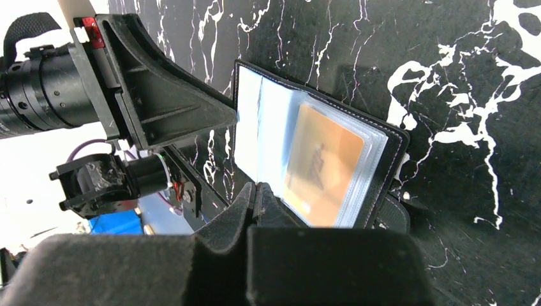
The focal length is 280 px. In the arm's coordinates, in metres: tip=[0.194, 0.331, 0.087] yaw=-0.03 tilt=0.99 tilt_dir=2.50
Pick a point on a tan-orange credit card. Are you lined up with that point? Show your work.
Tan-orange credit card: pixel (327, 146)
Going straight down, the gripper lands at: (327, 161)
Gap right in the image ≈ -0.001 m
Gap up in the image ≈ 0.011 m
Image right, in the arm's axes = (cos(yaw), sin(yaw)) = (cos(-0.03), sin(-0.03)) = (1.000, -0.030)
Image up, in the arm's axes = (-sin(yaw), cos(yaw)) = (0.030, 1.000)
Move = gap right · image right + gap up · image up = -0.001 · (1.000, -0.030) + 0.011 · (0.030, 1.000) = (-0.001, 0.011) m
Target = tip + move = (0.194, 0.331) + (-0.001, 0.011) = (0.193, 0.342) m
Length of the move = √((-0.001)² + 0.011²) = 0.011 m
Lined up (within 0.02 m)? 0.011 < 0.02, so yes
